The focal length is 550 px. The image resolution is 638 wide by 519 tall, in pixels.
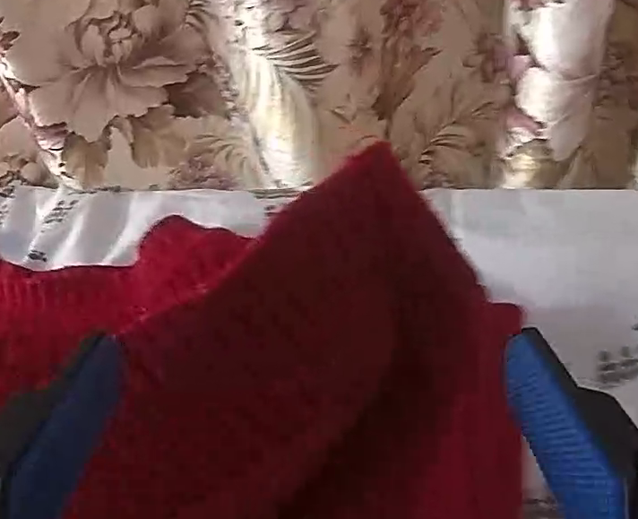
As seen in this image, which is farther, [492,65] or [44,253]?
[492,65]

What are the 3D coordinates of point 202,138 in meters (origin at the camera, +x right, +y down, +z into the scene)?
(-0.119, -0.122, 0.547)

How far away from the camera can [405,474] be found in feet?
0.582

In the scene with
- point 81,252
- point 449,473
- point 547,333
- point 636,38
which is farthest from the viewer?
point 636,38

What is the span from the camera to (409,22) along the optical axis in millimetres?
436

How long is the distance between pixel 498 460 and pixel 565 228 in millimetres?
128

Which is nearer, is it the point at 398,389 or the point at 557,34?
the point at 398,389

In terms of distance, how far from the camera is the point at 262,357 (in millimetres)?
174

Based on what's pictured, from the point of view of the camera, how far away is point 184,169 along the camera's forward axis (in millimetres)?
559

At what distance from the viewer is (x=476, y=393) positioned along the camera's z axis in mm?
191

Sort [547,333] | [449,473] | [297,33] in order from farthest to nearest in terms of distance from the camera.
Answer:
[297,33]
[547,333]
[449,473]

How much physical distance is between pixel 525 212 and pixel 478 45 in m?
0.262

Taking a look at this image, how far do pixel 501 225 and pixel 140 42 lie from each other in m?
0.358

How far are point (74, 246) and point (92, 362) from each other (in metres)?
0.203

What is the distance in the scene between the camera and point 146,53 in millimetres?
458

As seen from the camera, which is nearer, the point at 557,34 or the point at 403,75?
the point at 557,34

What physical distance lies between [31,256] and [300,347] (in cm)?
19.0

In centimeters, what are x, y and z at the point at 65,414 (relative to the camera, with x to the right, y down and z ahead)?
(-4.5, 2.9, 9.0)

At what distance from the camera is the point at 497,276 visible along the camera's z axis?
0.243 metres

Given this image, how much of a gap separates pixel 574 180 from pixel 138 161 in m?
0.399

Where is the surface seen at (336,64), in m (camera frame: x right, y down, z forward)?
(0.012, -0.134, 0.364)

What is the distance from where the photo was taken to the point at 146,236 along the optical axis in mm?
258

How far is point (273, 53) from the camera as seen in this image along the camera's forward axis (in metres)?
0.349
